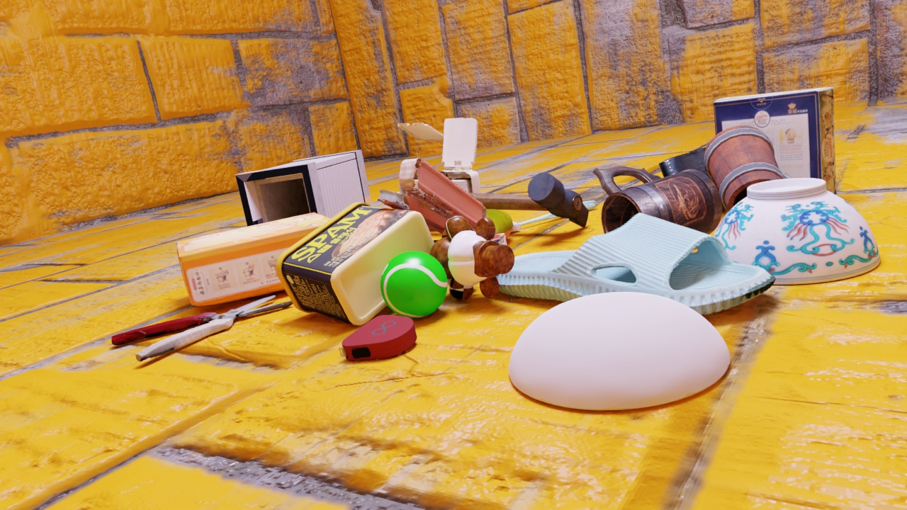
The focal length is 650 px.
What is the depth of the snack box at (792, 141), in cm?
85.4
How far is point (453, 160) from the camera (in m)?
1.04
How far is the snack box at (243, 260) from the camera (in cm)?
85.5
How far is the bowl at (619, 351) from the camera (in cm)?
45.2
